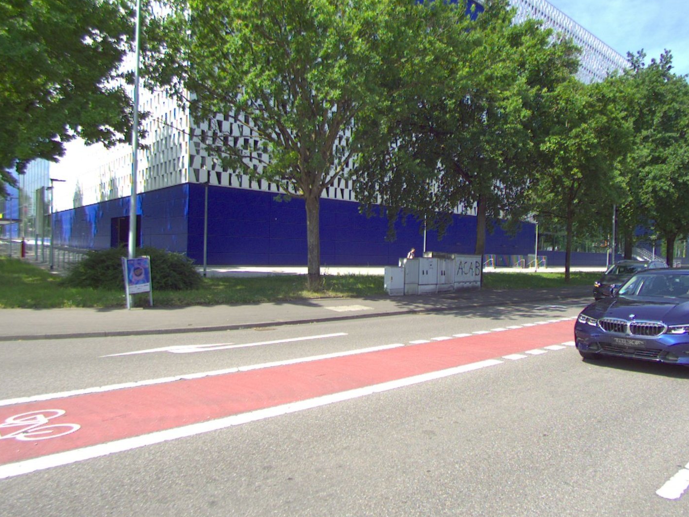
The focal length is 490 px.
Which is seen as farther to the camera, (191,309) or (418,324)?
(191,309)

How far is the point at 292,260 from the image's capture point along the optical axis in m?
33.5

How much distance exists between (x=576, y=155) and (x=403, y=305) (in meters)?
10.3

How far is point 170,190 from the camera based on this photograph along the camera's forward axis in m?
30.5

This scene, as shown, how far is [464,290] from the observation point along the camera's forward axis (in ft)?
71.4

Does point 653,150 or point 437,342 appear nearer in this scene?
point 437,342

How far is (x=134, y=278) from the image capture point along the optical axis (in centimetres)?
1239

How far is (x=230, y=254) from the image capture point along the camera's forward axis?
3034 cm

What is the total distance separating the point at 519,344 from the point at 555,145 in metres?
13.2

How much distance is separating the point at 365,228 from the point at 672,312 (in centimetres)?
3155

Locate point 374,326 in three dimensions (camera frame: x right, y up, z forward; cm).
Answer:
(69, -153, 1142)

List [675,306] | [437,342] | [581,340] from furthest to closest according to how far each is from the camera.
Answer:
1. [437,342]
2. [581,340]
3. [675,306]

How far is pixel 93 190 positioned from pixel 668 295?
46348 mm

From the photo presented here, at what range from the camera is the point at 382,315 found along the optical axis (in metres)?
13.9

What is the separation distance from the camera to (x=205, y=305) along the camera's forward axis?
13538mm

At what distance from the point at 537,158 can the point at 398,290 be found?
437 inches

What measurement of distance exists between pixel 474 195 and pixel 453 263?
13.6 feet

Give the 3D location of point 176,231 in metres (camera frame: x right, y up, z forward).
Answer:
(-10.33, 1.61, 29.71)

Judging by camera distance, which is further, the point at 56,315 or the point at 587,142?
the point at 587,142

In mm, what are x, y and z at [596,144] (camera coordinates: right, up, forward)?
(10569, 4621, 20644)

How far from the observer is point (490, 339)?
9.59 metres

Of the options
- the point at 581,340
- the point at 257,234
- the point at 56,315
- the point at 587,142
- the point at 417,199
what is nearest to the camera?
the point at 581,340

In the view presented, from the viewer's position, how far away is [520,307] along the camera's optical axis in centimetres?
1664
